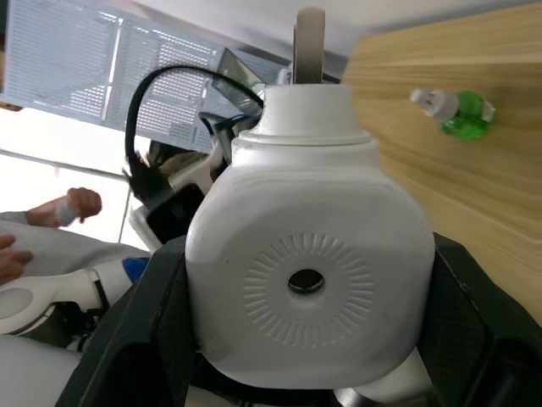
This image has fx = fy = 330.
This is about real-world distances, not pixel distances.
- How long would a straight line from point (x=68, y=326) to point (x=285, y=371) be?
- 322 mm
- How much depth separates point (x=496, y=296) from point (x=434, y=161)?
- 316 mm
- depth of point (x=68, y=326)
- 322 mm
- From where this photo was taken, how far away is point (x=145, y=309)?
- 61 mm
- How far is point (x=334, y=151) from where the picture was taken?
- 71 mm
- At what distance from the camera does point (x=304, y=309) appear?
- 77 mm
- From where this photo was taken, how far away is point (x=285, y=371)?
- 82 mm
